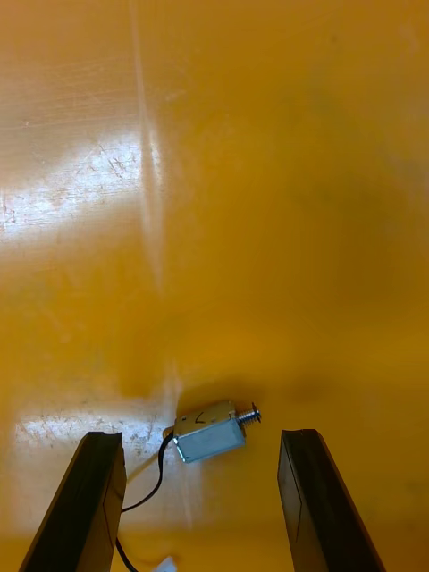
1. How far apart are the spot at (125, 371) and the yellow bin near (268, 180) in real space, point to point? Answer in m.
0.075
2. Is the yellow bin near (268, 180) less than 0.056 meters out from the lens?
no
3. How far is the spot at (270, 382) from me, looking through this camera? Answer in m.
0.116
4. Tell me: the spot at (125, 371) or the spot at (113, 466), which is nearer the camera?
spot at (113, 466)
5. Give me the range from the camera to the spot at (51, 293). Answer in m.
0.109
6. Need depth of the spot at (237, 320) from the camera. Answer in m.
0.111
